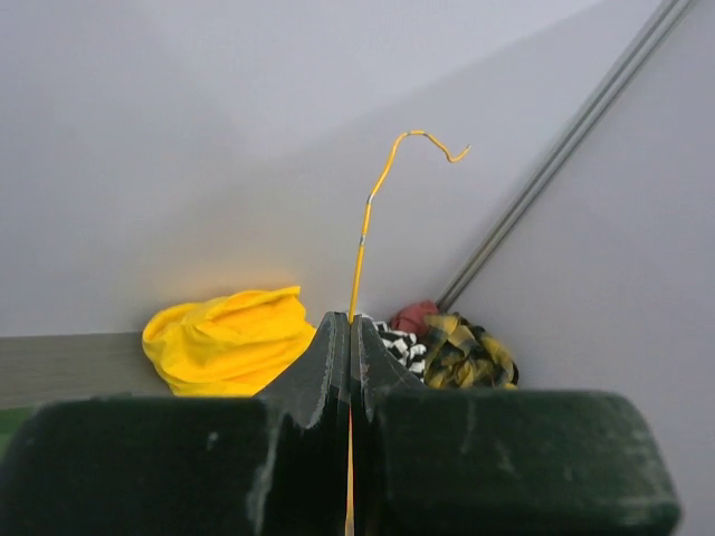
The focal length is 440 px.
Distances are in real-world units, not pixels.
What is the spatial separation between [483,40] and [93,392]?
0.806 meters

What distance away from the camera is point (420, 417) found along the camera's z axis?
33 mm

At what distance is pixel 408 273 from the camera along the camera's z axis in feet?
3.243

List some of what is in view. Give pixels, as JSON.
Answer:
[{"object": "yellow cable", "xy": [360, 261]}]

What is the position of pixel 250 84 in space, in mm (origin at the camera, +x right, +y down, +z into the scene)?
(-139, -239, 562)

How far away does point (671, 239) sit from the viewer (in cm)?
71.3

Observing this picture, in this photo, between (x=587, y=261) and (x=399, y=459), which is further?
(x=587, y=261)

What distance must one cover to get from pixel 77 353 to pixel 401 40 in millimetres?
704

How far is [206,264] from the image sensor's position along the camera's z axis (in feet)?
2.436

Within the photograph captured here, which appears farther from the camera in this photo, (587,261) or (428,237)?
(428,237)

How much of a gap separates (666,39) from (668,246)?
0.351 meters

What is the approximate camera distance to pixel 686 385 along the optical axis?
0.686 metres

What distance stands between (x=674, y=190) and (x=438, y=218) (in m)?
0.399

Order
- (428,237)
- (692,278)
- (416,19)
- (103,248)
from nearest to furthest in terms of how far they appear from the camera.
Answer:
(416,19)
(103,248)
(692,278)
(428,237)

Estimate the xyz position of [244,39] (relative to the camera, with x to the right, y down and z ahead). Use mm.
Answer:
(-137, -277, 522)

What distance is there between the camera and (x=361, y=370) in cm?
9.2

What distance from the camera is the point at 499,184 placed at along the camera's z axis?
0.888 m

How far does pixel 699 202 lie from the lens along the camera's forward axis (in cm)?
68.4
